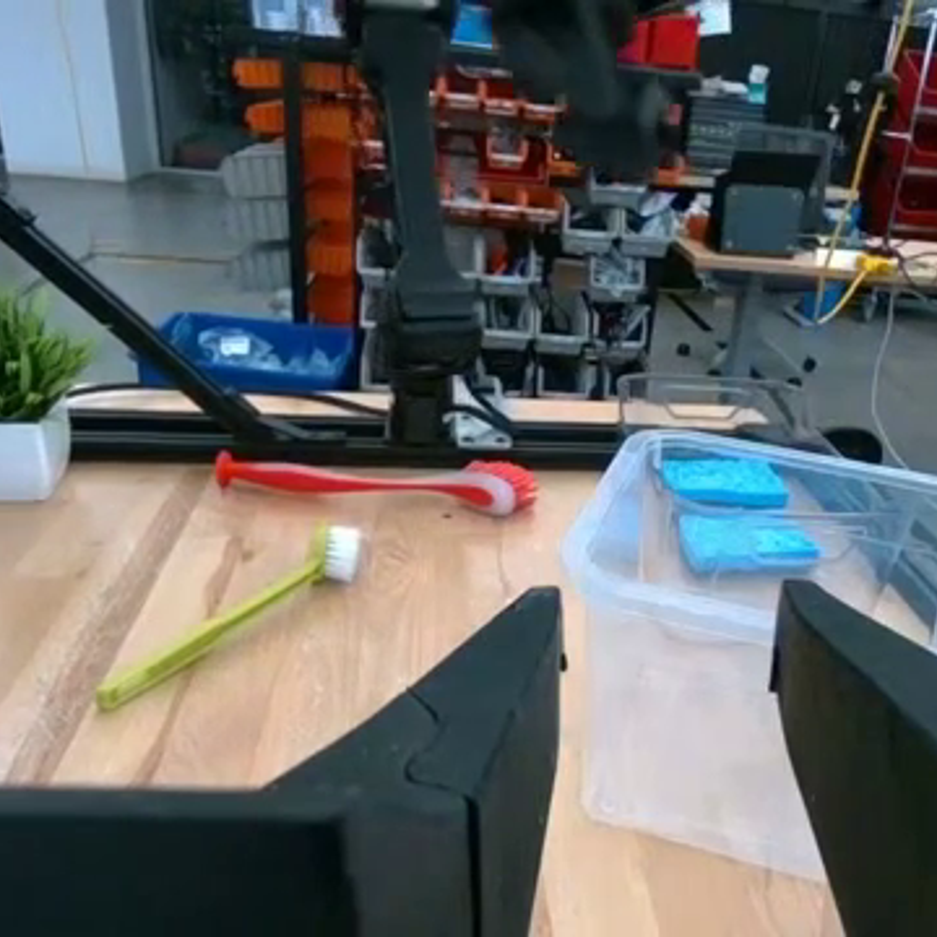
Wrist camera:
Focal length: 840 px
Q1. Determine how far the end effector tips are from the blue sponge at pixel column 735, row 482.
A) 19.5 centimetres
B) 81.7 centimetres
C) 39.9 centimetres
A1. C

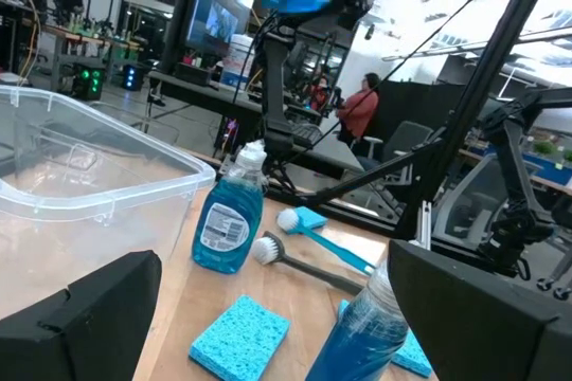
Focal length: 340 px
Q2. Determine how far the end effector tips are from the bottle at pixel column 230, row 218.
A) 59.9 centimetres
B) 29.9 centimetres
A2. B

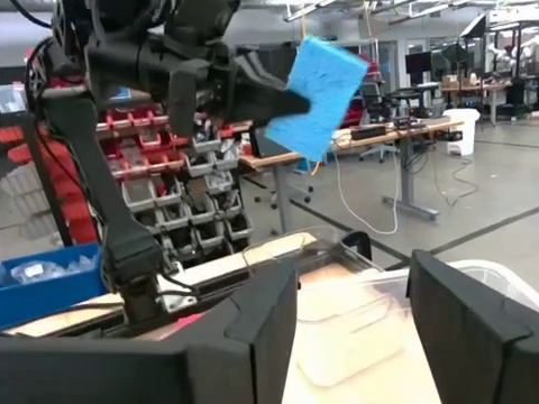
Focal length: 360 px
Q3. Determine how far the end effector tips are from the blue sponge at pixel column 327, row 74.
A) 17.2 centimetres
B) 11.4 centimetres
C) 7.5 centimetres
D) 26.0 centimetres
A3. D

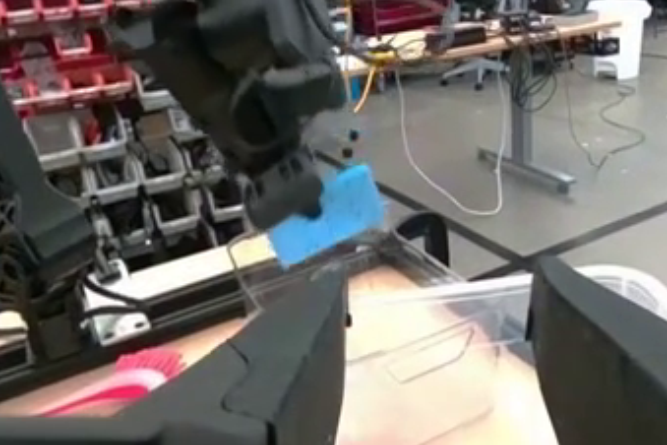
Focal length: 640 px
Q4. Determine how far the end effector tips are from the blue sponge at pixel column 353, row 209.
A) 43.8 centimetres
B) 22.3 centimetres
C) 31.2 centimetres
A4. A

